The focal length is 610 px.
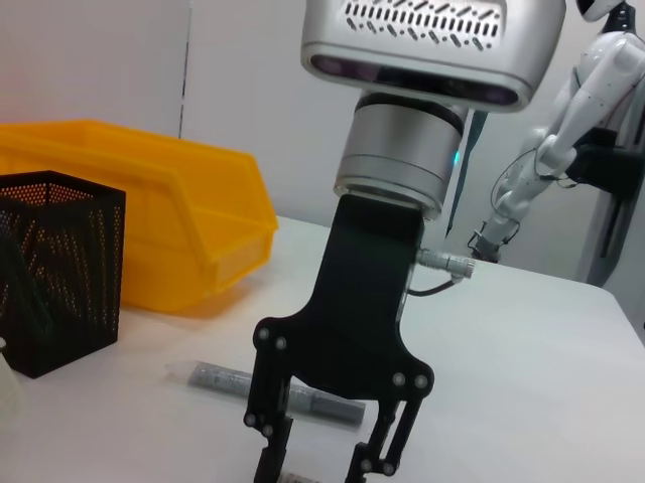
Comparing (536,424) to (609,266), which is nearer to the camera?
(536,424)

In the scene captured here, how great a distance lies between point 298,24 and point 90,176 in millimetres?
459

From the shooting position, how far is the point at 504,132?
7.839 feet

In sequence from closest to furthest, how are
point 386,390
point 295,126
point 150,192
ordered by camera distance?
1. point 386,390
2. point 150,192
3. point 295,126

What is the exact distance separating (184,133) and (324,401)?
60.3 centimetres

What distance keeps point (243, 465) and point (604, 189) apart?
185.7 centimetres

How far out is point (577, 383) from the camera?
1.607ft

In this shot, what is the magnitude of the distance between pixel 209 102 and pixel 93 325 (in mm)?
525

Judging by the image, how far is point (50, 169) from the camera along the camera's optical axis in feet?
1.571

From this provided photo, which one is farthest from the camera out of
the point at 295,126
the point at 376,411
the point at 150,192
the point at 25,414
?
the point at 295,126

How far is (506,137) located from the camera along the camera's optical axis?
2.393m

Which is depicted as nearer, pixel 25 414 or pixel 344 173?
pixel 344 173

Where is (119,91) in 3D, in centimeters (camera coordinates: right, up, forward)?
(-23.0, 17.9, 72.4)

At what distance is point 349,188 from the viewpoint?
0.268 metres

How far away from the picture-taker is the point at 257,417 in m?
0.272

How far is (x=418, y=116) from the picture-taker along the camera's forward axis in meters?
0.252

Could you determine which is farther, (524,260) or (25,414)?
(524,260)

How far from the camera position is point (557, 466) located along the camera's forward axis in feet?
1.227

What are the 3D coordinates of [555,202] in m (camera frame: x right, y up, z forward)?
(0.920, 0.159, 2.373)

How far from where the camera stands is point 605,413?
1.476 feet

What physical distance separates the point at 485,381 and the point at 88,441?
284 mm

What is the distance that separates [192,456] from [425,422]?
15.2 centimetres

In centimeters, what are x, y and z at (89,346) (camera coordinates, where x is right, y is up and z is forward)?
(-15.1, -6.9, 41.4)
